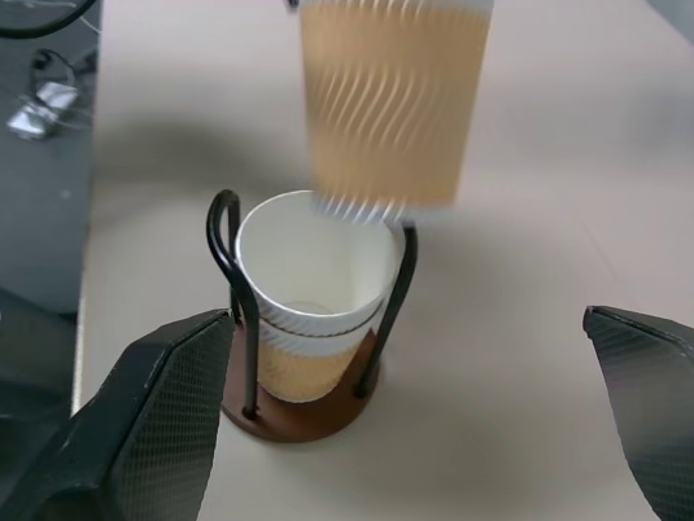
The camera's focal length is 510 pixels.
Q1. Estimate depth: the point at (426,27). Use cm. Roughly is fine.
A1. 15

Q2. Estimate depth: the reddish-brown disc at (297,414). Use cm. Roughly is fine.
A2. 29

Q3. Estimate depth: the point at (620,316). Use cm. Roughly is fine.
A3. 9

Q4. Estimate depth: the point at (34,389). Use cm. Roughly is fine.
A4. 46

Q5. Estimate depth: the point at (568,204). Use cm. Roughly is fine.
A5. 45

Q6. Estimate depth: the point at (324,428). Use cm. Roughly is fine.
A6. 29

